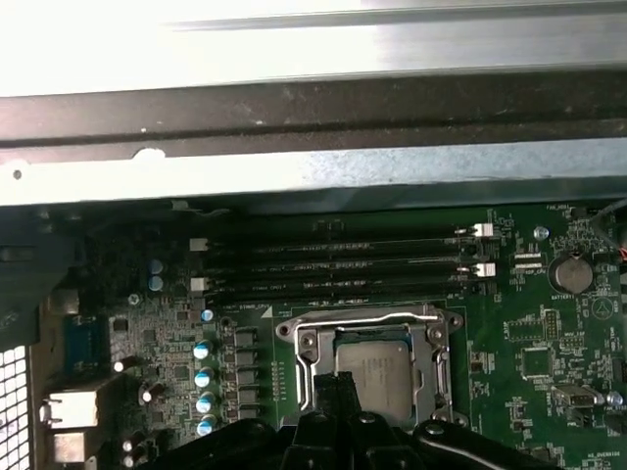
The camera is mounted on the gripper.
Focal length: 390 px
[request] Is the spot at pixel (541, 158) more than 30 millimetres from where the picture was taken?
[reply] yes
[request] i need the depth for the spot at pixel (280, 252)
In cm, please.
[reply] Somewhere near 21.4 centimetres.
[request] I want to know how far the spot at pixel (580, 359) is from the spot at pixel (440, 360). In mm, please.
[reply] Approximately 82 millimetres.
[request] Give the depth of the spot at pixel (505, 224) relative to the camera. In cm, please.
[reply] It's about 21.7 centimetres away.
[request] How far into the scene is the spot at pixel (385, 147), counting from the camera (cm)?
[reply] Maybe 6.7 centimetres.
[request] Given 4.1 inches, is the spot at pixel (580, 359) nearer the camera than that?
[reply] no
